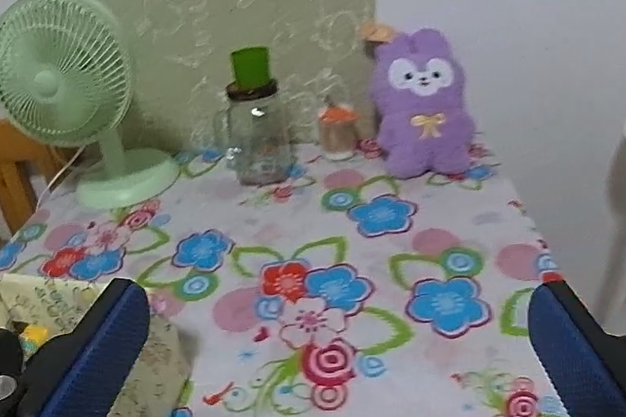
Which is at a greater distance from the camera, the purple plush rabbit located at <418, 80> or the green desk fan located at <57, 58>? purple plush rabbit
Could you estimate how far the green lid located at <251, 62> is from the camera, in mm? 628
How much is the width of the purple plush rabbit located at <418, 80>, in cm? 12.2
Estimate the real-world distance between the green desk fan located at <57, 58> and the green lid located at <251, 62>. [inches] 10.0
